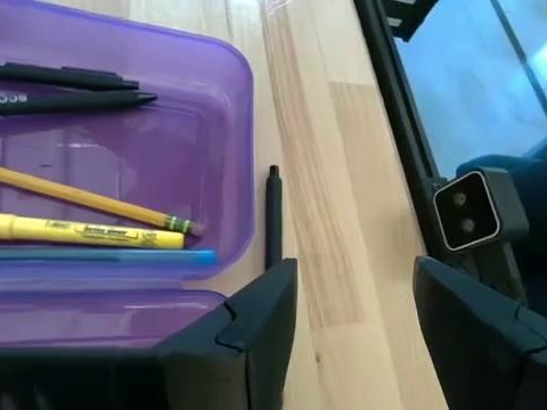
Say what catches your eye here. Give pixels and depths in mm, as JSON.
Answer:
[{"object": "black pen", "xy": [274, 216], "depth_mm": 224}]

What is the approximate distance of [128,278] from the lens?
0.626 ft

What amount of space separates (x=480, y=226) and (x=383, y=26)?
216 mm

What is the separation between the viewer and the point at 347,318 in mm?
216

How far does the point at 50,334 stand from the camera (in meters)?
0.176

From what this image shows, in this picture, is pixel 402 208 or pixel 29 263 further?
pixel 402 208

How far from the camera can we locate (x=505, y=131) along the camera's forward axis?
172.3 cm

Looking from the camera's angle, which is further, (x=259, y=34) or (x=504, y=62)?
(x=504, y=62)

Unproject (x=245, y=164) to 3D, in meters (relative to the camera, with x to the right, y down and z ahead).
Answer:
(-0.017, -0.026, 0.239)

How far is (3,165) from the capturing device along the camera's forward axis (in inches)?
8.00

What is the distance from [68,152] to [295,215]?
0.437 ft

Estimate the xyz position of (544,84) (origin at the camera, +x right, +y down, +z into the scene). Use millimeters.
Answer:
(1570, -700, 1985)

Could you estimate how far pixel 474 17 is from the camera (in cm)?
207.3

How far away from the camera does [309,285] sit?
218 millimetres

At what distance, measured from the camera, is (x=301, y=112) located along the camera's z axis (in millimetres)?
271

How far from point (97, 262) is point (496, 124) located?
1.992 meters

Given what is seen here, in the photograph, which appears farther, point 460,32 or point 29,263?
point 460,32

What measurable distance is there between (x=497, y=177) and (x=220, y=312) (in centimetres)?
21.0
